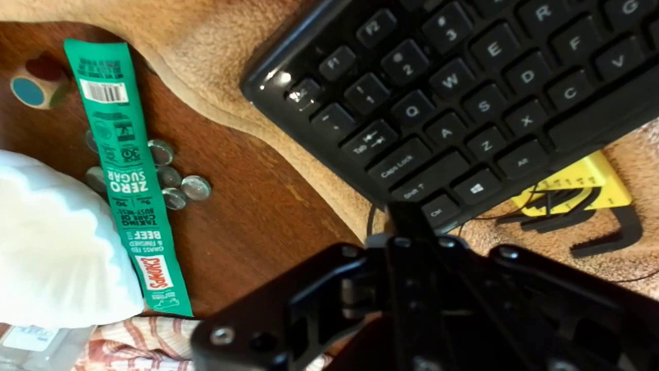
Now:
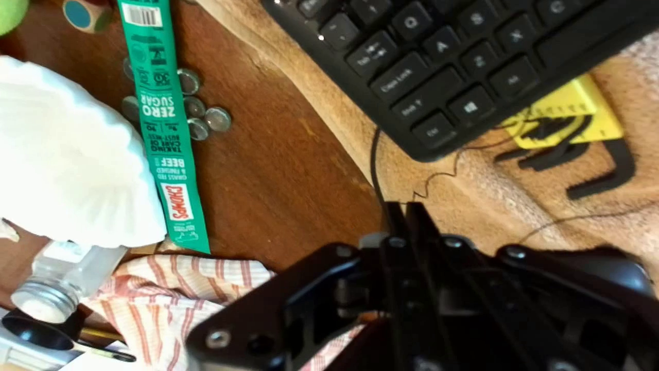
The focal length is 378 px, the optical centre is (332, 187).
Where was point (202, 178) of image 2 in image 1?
[181, 244]
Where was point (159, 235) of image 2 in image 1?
[137, 308]
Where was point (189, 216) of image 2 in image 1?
[169, 285]
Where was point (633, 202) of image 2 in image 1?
[637, 258]
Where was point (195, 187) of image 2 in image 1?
[174, 256]
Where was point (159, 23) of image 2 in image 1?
[125, 99]
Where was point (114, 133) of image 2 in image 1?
[78, 218]
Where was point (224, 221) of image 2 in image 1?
[207, 283]
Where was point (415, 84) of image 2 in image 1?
[416, 167]
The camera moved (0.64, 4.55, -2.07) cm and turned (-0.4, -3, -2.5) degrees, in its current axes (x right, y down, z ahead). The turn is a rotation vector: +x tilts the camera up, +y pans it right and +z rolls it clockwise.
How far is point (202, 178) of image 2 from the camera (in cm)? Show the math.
Match in image 1: (181, 244)
Lens distortion: small
Without the rotation = (181, 244) rotated by (0.4, 3, 2.5) degrees = (201, 234)
Disparity in y = 234 − 178 = 56 px
Pixels from centre = 234 − 187 = 47 px
Depth = (focal length × move down − pixels from centre × move ahead) ÷ disparity = (378 × 4.55 − 47 × (-2.07)) ÷ 56 = (1719.9 − (-97.29)) ÷ 56 = 1817.19 ÷ 56 = 32.4 cm
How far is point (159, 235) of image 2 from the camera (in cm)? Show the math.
Match in image 1: (137, 308)
Lens distortion: small
Without the rotation = (137, 308) rotated by (0.4, 3, 2.5) degrees = (157, 294)
Disparity in y = 294 − 235 = 59 px
Pixels from centre = 294 − 187 = 107 px
Depth = (focal length × move down − pixels from centre × move ahead) ÷ disparity = (378 × 4.55 − 107 × (-2.07)) ÷ 59 = (1719.9 − (-221.49)) ÷ 59 = 1941.39 ÷ 59 = 32.9 cm
